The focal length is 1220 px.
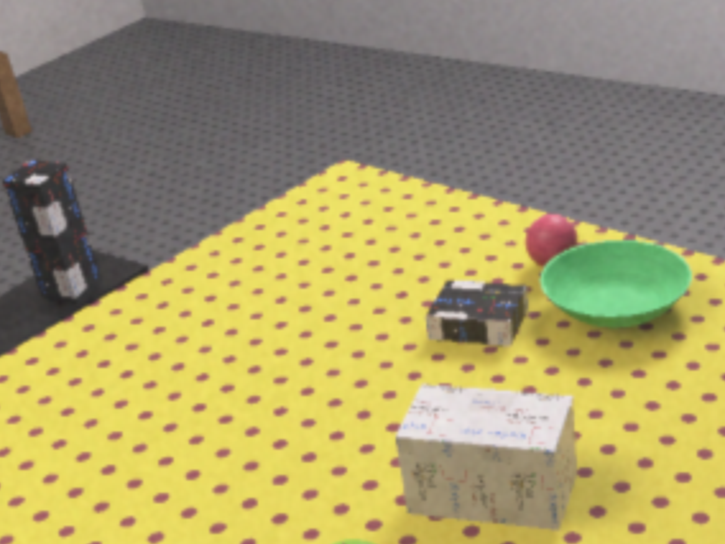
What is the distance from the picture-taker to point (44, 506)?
1060 millimetres

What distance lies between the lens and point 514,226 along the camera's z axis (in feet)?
4.55

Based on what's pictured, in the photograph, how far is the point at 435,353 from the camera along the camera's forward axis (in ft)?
3.88

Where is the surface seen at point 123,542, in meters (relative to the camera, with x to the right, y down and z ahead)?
(-0.195, 0.222, 1.003)

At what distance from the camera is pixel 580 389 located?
1096 millimetres

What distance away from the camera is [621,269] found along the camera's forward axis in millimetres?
1244

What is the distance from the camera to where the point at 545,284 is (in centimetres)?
119.8

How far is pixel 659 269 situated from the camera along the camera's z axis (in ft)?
4.01

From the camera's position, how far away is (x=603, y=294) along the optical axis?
4.016ft

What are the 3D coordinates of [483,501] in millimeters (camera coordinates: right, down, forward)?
(95, 180, 947)

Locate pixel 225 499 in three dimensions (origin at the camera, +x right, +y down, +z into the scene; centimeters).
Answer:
(-11.5, 19.2, 103.3)

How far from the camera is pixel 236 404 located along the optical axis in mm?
1154
